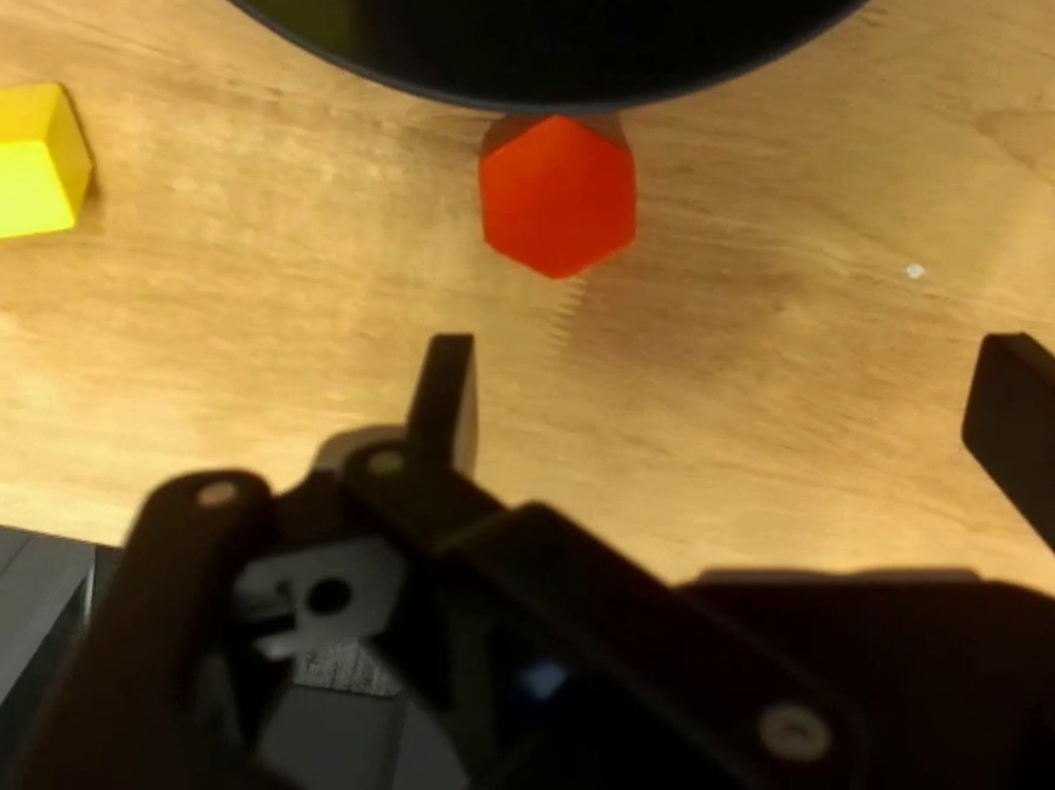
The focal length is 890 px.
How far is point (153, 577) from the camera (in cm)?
9.2
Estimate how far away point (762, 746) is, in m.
0.07
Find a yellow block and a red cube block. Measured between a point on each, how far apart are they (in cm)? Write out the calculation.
Yellow block: pixel (9, 165), depth ≈ 21.7 cm
Red cube block: pixel (559, 199), depth ≈ 21.1 cm
Offset in the image plane ≈ 13.4 cm
Depth offset = 21.7 − 21.1 = 0.6 cm
Distance = √(offset in the image plane² + depth offset²) = √(13.4² + 0.6²) = 13.4 cm
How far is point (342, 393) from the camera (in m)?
0.26
